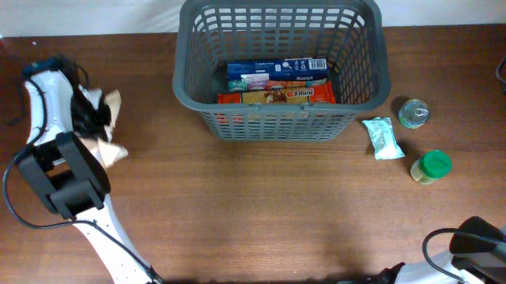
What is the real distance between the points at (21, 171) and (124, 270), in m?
0.25
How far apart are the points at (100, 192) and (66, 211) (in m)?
0.06
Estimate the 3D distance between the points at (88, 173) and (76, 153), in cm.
3.7
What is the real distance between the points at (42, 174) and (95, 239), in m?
0.14
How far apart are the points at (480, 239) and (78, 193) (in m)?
0.57
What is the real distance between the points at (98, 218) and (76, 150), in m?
0.13
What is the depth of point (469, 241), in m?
0.47
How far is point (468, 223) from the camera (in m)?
0.51
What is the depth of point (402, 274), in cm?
66.9
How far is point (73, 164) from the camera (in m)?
0.55
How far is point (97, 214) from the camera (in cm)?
59.6
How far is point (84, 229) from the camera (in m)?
0.60
